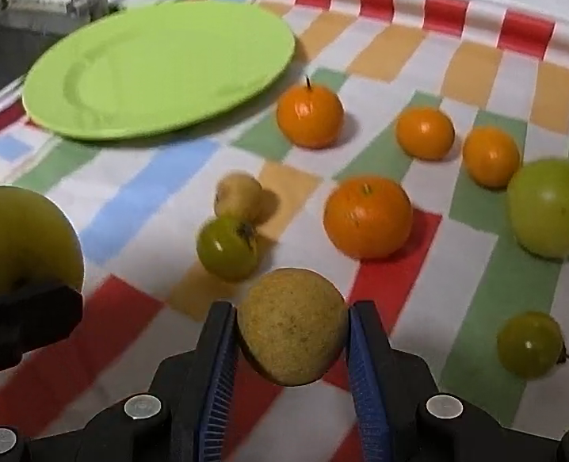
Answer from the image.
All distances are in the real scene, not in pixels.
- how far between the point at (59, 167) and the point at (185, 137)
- 8.6cm.
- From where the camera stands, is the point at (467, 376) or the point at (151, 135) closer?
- The point at (467, 376).
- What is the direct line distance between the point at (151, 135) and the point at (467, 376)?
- 23.9cm.
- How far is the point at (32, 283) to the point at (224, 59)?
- 29.4cm.
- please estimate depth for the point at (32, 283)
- 12.1cm.
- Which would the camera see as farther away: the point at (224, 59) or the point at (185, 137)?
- The point at (224, 59).
